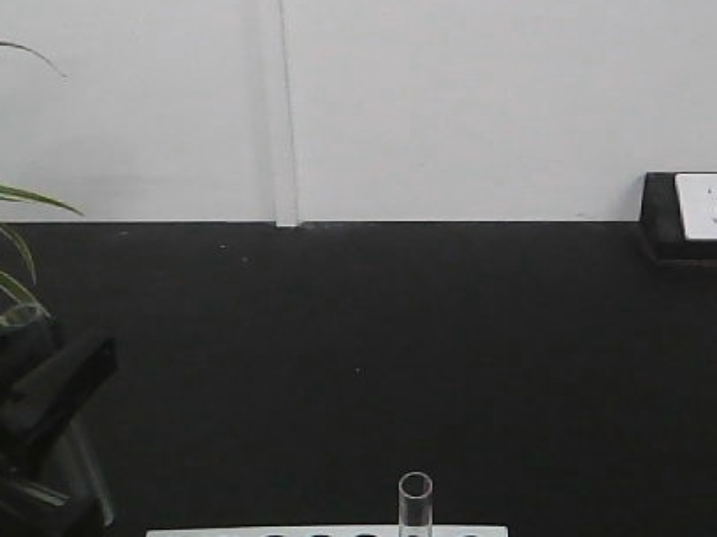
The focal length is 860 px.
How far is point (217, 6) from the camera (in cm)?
95.8
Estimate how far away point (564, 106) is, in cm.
100.5
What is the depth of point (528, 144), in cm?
102.7
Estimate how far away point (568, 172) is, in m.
1.039
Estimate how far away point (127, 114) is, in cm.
101.8
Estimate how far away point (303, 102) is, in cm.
100.5
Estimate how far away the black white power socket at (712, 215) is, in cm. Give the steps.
Actual size ≈ 10.4 cm
Edges: (712, 172), (712, 258)
Apparent size = 258 - 172 = 86 px
Distance from the camera = focal length * actual size / apparent size = 860 * 10.4 / 86 = 104.0 cm
